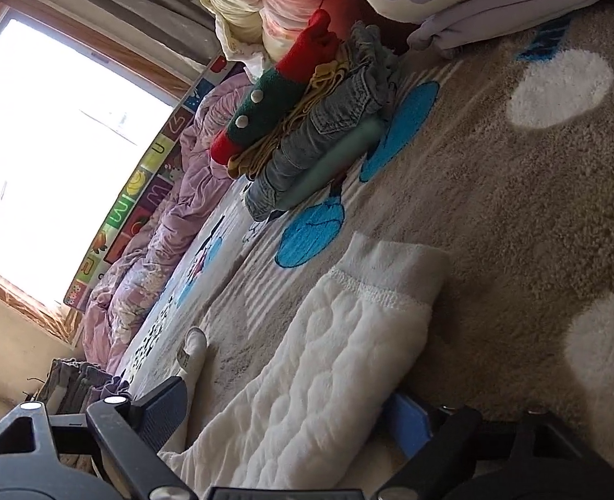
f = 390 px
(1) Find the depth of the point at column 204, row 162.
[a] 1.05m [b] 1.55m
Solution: [b]
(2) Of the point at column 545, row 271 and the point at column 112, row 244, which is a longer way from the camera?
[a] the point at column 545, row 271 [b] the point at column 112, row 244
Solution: [b]
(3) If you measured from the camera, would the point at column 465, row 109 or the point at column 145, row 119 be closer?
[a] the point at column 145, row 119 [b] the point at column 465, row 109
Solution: [b]
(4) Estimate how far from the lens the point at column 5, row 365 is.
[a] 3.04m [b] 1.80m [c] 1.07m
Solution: [b]
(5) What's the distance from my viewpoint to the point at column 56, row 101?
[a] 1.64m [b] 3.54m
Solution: [a]
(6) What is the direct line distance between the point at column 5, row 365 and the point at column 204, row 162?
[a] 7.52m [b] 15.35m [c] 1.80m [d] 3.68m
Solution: [c]
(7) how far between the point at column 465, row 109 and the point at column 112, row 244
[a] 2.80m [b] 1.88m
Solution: [b]
